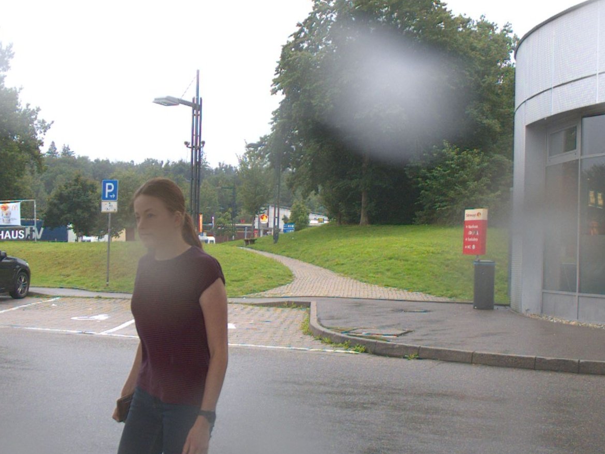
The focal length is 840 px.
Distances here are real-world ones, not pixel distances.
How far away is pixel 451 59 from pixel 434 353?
34000 millimetres

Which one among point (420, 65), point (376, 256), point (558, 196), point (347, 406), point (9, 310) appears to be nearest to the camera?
point (347, 406)

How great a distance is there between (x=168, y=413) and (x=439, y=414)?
15.9 ft

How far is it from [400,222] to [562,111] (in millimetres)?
34202

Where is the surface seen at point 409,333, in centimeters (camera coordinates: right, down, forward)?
(162, 154, 1276)

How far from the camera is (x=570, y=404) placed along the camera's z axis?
26.8 feet

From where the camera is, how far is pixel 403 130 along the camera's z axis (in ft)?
150

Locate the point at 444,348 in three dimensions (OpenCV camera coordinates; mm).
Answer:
(1855, 1520, 11096)

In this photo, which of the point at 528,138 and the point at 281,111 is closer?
the point at 528,138

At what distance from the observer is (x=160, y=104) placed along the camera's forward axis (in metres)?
21.9

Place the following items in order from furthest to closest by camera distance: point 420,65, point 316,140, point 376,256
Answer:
point 316,140 > point 420,65 > point 376,256

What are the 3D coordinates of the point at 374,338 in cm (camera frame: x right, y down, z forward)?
(104, 154, 1219)

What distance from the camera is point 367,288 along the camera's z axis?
22561mm

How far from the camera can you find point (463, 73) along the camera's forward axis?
4249 cm

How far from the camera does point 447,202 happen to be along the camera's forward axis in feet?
134

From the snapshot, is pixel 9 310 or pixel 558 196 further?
pixel 9 310

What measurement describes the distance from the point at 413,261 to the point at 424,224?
14010 millimetres

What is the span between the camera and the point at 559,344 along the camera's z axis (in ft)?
37.9

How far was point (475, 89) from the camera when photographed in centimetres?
4487

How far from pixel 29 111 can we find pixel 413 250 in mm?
33219

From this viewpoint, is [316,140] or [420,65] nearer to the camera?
[420,65]

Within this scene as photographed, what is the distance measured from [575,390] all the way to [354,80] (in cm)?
3341

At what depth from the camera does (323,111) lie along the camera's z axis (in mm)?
41735
